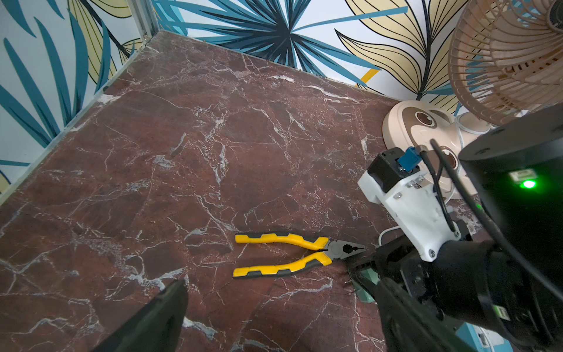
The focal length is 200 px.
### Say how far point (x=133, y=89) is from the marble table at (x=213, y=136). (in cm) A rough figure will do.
~17 centimeters.

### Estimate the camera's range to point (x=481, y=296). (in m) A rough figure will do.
~0.13 meters.

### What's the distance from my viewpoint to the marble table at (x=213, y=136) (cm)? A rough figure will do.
~33 centimeters.

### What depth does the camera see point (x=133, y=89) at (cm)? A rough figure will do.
~34 centimeters.

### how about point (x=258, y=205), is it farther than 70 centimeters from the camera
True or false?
False.

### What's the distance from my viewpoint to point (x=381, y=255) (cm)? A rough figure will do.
~18 centimeters.

